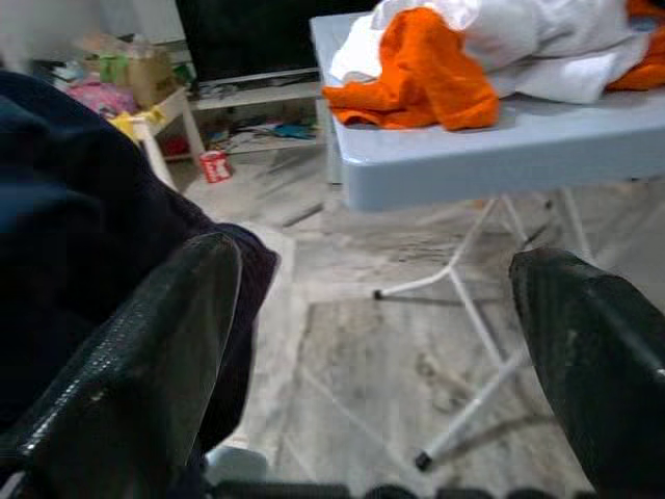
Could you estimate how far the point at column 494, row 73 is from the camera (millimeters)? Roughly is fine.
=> Approx. 354 millimetres.
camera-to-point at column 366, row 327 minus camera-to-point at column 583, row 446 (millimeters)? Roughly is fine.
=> Approx. 1033 millimetres.
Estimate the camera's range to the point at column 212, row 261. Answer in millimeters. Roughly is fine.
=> Approx. 84 millimetres.
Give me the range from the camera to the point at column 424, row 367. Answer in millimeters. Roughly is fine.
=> Approx. 991 millimetres.
